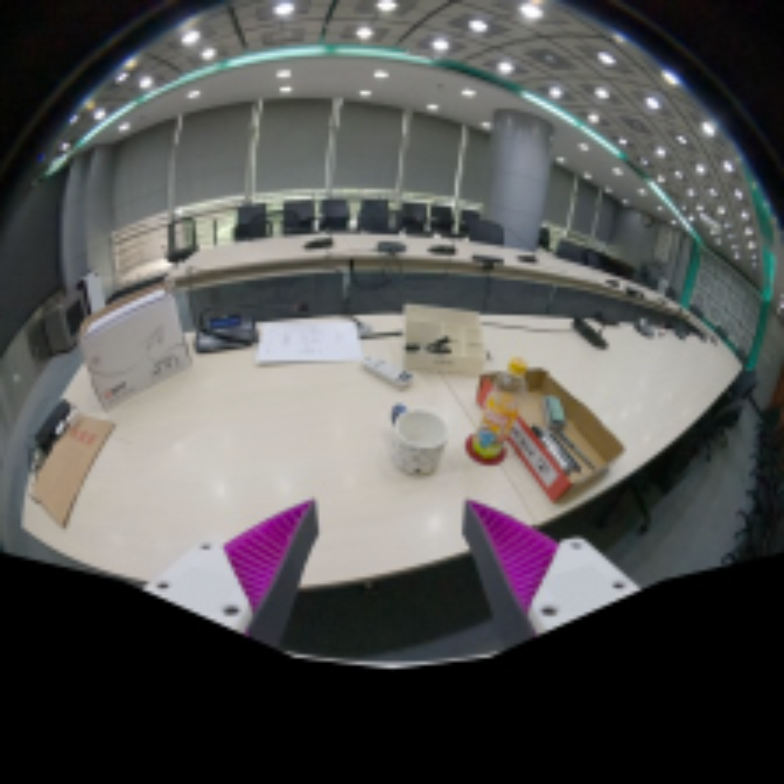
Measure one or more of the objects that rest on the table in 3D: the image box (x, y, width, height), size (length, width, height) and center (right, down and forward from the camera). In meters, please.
white mug: [392, 406, 56, 70]; [0.102, 0.096, 0.079]; [0.050, 0.095, 0.545] m

